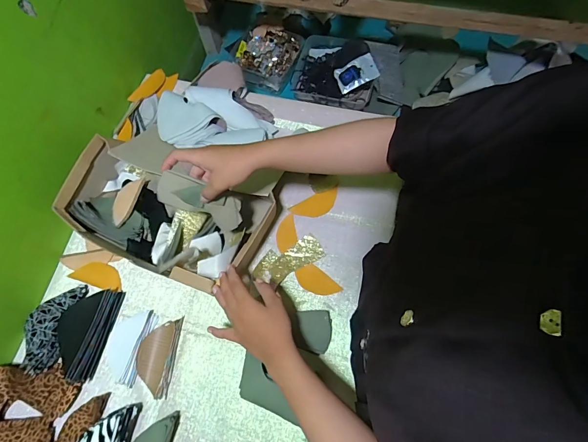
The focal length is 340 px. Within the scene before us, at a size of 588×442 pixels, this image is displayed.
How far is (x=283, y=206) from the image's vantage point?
0.670 metres

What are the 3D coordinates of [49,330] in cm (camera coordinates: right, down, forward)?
(-42.2, 18.8, 58.5)

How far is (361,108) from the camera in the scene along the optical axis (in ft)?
2.727

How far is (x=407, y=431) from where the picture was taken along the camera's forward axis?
0.823 ft

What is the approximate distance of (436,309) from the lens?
26.0 centimetres

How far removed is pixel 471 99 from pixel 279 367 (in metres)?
0.367

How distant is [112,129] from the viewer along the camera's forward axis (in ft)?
2.336

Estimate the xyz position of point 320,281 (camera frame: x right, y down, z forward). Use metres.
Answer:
(0.049, 0.110, 0.621)

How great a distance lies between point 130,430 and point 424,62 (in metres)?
0.982

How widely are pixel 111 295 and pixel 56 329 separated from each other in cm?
10.5

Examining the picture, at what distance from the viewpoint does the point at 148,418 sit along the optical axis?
550 millimetres

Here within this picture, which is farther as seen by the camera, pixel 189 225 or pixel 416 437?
pixel 189 225

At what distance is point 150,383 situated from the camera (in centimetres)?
55.6

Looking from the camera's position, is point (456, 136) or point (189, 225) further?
point (189, 225)

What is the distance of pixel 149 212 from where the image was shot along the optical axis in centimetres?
65.1

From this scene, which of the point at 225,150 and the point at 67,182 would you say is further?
the point at 67,182

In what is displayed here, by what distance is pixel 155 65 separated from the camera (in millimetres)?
809

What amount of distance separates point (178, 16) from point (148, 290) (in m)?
0.667

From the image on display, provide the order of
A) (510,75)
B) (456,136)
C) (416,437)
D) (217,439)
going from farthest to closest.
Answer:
(510,75) → (217,439) → (456,136) → (416,437)

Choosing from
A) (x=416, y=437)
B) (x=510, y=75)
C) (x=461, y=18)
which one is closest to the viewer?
(x=416, y=437)

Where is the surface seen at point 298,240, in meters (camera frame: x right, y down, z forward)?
(0.009, 0.037, 0.644)

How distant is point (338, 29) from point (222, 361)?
922mm

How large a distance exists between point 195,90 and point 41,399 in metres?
0.604
